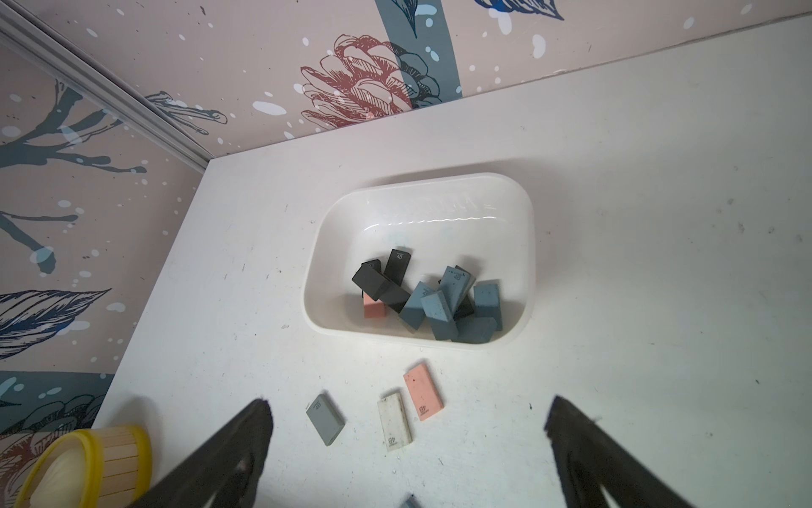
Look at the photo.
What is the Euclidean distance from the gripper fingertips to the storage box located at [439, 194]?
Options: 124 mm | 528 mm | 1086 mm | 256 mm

256 mm

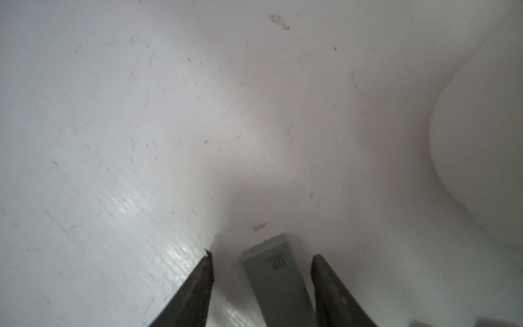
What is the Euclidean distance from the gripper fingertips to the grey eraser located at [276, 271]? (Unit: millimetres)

12 mm

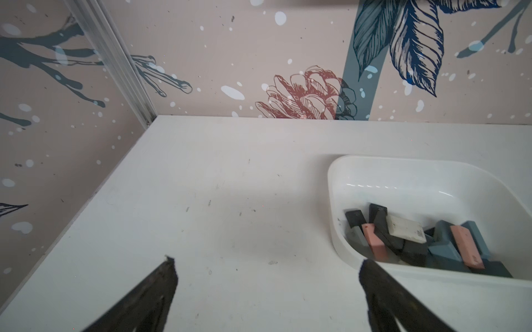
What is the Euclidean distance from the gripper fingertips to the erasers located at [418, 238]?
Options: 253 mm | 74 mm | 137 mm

253 mm

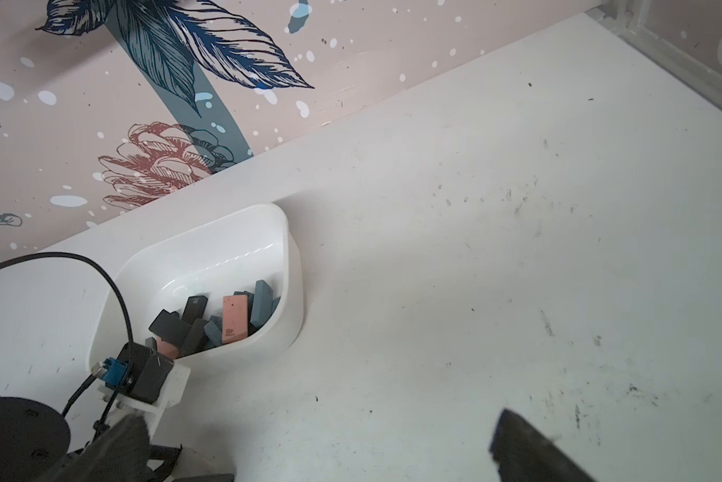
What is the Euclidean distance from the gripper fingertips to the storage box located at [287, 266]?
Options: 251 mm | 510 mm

251 mm

